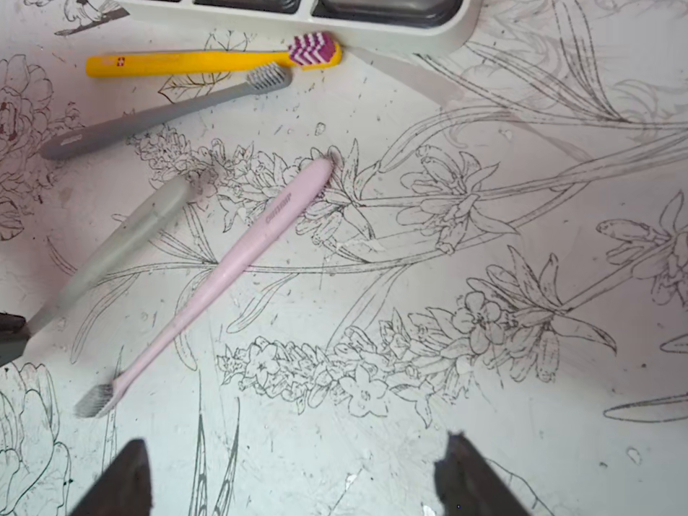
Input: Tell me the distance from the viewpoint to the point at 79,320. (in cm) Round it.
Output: 28 centimeters
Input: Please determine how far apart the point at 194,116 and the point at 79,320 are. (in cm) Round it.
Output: 13 centimeters
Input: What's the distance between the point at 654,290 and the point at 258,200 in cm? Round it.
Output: 17 centimeters
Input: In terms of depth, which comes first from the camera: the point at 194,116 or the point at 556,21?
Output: The point at 556,21
